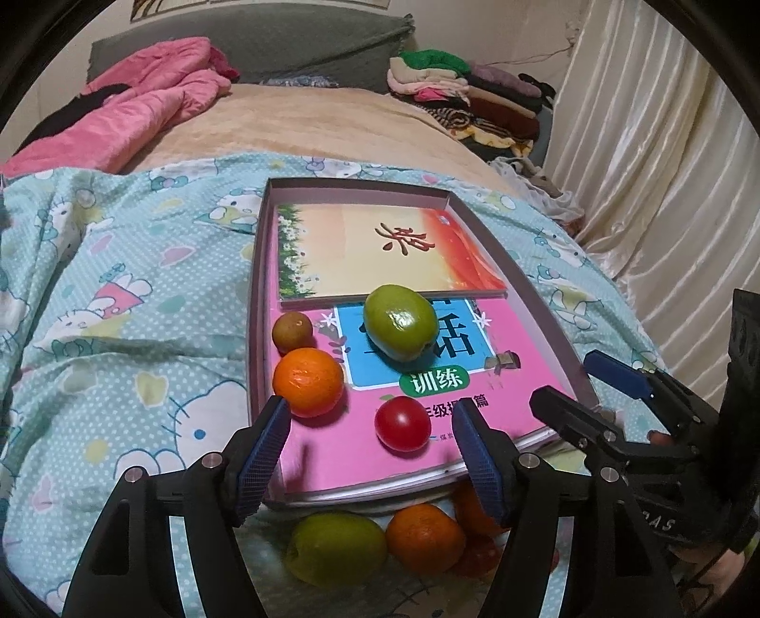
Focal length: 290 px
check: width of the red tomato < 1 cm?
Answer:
No
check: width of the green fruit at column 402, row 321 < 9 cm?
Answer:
Yes
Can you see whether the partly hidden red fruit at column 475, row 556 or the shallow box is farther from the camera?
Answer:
The shallow box
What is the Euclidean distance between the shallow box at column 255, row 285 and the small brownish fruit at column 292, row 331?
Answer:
4.5 cm
